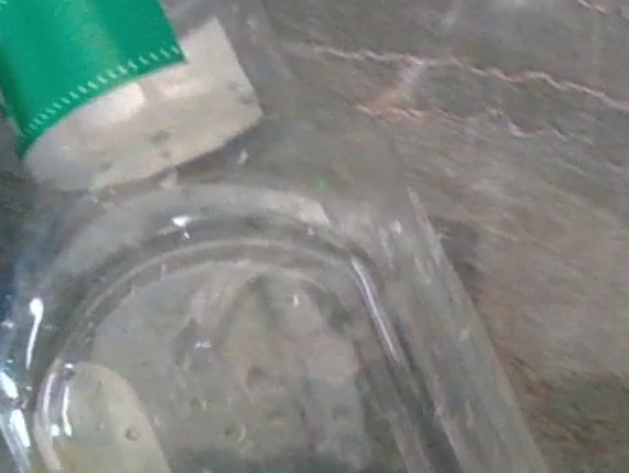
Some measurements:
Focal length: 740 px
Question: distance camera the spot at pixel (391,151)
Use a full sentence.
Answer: The camera sees the spot at pixel (391,151) at a depth of 13.8 cm.

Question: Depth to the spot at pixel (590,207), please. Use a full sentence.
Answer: In this image, the depth of the spot at pixel (590,207) is roughly 13.3 cm.

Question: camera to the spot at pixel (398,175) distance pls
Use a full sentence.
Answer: Seen from the camera, the spot at pixel (398,175) lies at a depth of 13.7 cm.

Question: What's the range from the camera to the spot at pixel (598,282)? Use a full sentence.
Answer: Judging by eye, the spot at pixel (598,282) is 13.2 cm from the camera.

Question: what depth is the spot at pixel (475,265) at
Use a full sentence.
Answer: Judging by eye, the spot at pixel (475,265) is 13.5 cm from the camera.

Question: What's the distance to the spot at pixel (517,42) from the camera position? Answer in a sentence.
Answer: The camera's distance to the spot at pixel (517,42) comes out to 13.6 cm.

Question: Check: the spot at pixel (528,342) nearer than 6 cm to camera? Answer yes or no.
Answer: no

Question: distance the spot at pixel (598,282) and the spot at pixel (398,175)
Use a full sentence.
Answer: Measured in 3D, the distance from the spot at pixel (598,282) to the spot at pixel (398,175) is 4.2 cm.

